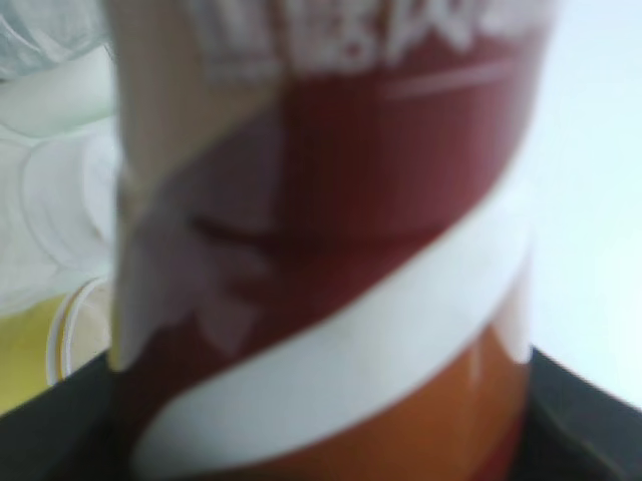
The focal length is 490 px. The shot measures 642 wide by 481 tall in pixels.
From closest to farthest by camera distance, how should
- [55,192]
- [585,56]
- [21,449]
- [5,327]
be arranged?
[21,449] → [55,192] → [5,327] → [585,56]

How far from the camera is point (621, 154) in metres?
0.418

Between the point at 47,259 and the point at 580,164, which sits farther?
the point at 580,164

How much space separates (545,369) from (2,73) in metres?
0.212

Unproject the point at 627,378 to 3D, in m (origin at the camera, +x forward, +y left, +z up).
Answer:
(0.432, -0.265, -0.136)

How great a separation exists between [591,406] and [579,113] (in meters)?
0.404

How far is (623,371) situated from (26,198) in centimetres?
47.4

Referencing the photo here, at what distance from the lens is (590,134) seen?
41.7 centimetres

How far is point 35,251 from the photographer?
0.470 ft

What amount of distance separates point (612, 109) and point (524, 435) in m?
0.425

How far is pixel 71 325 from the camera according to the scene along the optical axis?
201mm

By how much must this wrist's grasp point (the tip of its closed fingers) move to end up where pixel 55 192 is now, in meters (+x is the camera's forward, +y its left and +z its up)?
(0.012, 0.071, 0.033)

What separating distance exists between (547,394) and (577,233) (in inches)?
15.91

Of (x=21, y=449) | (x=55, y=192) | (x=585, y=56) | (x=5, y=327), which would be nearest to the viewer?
(x=21, y=449)

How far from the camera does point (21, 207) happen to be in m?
0.135

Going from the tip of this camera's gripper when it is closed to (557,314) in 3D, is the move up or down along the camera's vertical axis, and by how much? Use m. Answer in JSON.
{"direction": "down", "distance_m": 0.057}

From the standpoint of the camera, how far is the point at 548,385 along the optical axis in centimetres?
7.7

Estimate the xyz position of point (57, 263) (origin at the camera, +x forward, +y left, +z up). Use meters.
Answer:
(0.148, 0.079, -0.012)

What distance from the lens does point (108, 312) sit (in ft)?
0.831

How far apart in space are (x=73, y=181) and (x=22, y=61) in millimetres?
94

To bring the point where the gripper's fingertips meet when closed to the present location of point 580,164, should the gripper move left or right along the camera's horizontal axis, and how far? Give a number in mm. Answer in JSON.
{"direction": "right", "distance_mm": 220}

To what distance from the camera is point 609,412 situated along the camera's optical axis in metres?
0.070

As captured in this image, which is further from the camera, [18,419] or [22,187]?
[22,187]

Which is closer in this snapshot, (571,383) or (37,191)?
(571,383)

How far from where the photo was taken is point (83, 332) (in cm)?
22.4

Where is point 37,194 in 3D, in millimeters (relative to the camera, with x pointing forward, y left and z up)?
(134, 77, 7)

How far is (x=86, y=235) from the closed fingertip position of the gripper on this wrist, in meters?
0.069
